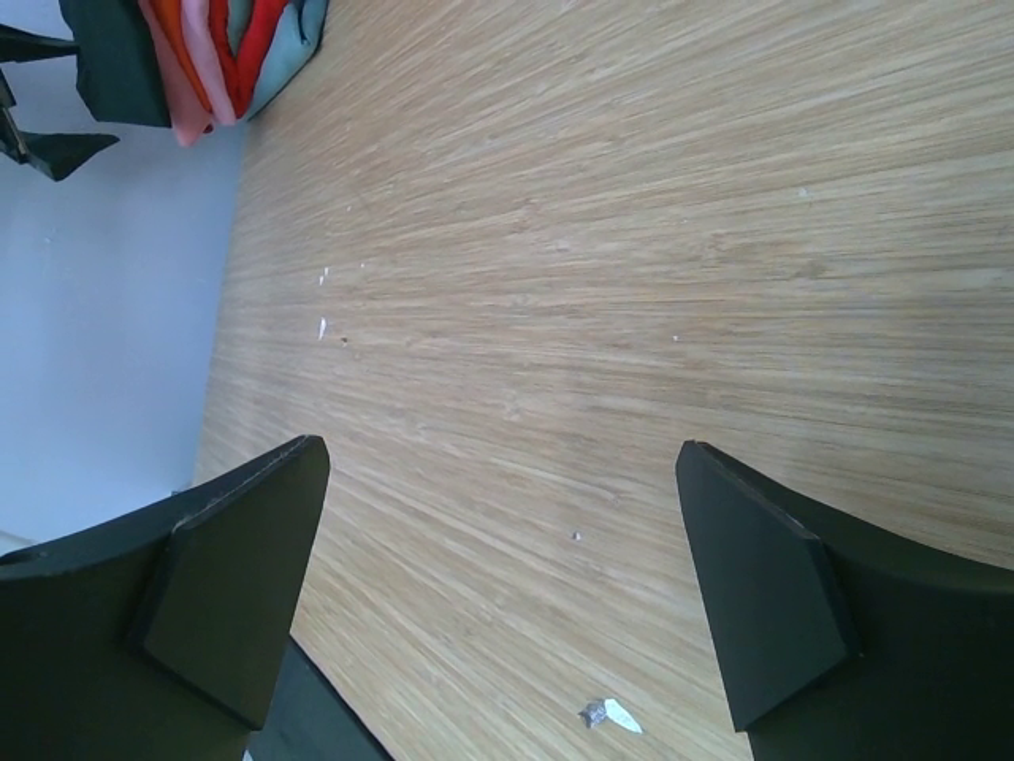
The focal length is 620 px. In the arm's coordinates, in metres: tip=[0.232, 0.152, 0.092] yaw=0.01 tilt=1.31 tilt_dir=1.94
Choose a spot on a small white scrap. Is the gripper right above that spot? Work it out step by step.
Small white scrap: pixel (618, 714)
Spot straight below the gripper: (697, 476)
Offset right in the picture: about -0.040 m
Offset up in the picture: about -0.077 m
Picture right, in the arm's axes = (cos(yaw), sin(yaw)) = (cos(0.01), sin(0.01)) = (1.000, 0.010)
Picture up, in the arm's axes = (-sin(yaw), cos(yaw)) = (-0.010, 1.000)
Move = offset right * picture right + offset up * picture up = -0.040 * (1.000, 0.010) + (-0.077) * (-0.010, 1.000) = (-0.039, -0.077) m
New position = tip + move = (0.232, 0.152) + (-0.039, -0.077) = (0.193, 0.075) m
Length of the move = sqrt((-0.039)^2 + (-0.077)^2) = 0.086 m
Lined up (within 0.02 m)? 0.086 >= 0.02, so no
